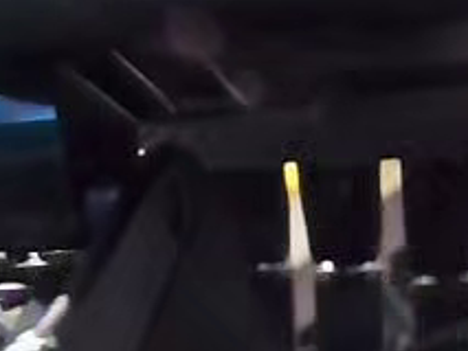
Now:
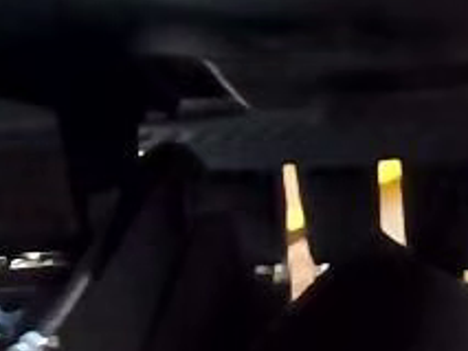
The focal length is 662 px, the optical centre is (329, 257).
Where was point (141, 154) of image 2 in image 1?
on the gripper
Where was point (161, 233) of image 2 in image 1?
on the gripper
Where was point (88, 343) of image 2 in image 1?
on the gripper
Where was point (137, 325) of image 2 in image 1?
on the gripper
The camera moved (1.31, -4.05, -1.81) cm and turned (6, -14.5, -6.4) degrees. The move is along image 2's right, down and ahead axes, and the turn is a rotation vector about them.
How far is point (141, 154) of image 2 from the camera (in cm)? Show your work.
In image 1: it moves with the camera, so can't triangulate
Estimated depth: about 7.2 cm
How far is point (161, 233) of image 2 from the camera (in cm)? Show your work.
In image 1: it moves with the camera, so can't triangulate
Estimated depth: about 6.7 cm
